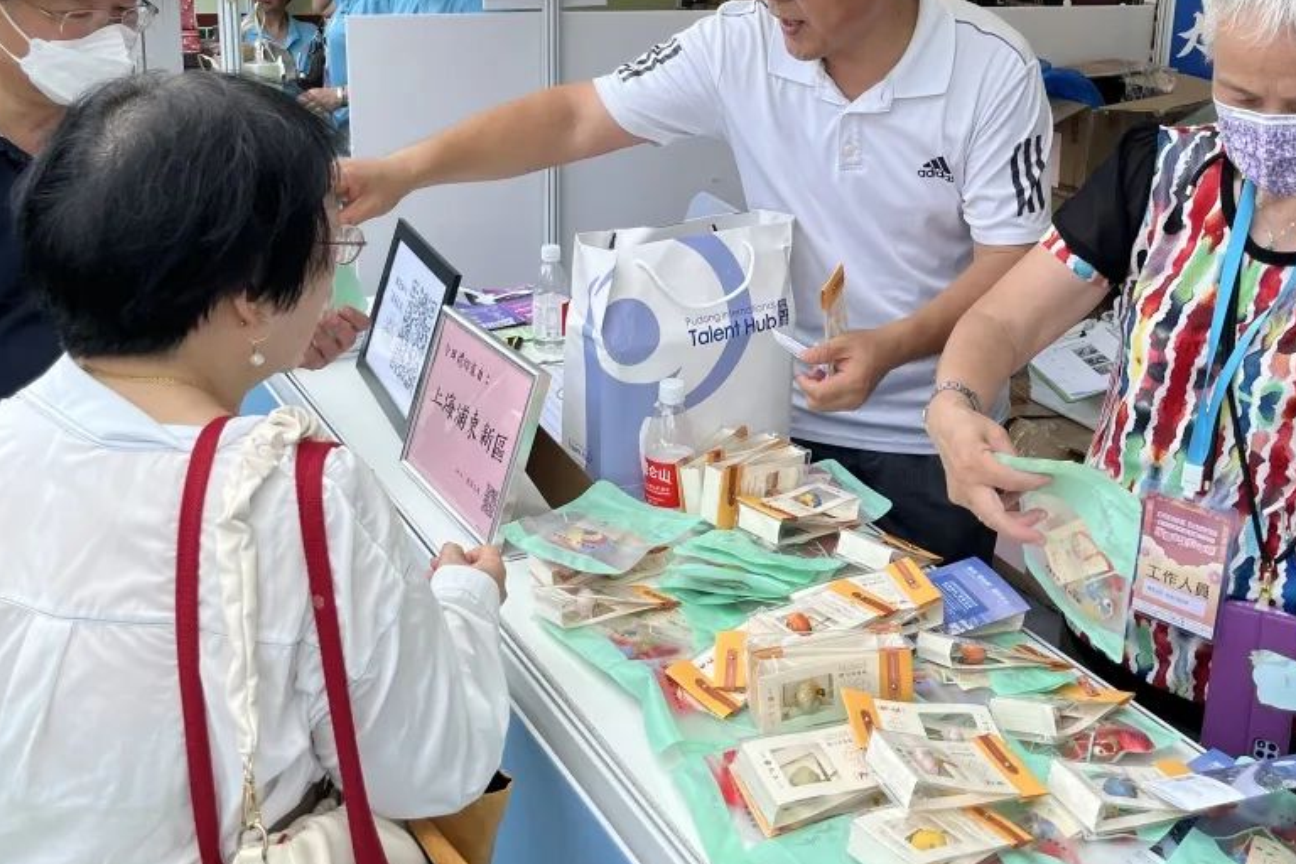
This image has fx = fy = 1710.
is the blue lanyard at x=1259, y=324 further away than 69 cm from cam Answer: Yep.
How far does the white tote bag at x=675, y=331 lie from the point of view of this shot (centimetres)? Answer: 197.8 cm.
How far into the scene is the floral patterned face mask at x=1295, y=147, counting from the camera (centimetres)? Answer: 165.2 cm.
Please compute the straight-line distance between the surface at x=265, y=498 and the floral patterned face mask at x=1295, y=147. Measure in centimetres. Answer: 100.8 cm.
